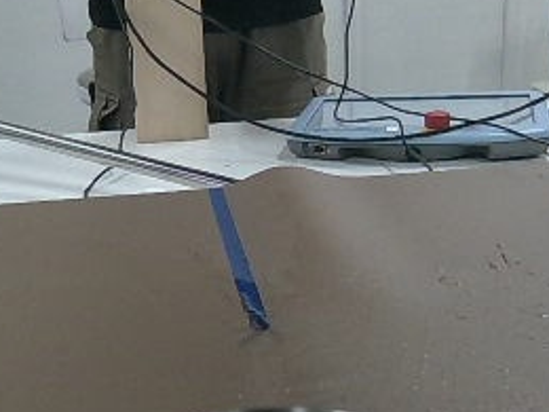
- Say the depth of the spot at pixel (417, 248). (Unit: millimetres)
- Approx. 541 mm
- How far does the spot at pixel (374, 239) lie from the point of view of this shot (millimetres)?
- Approx. 554 mm
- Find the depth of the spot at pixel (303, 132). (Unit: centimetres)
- Approx. 115.8 cm
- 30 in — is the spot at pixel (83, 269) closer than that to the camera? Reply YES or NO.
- YES
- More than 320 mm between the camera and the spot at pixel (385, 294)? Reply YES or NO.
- YES
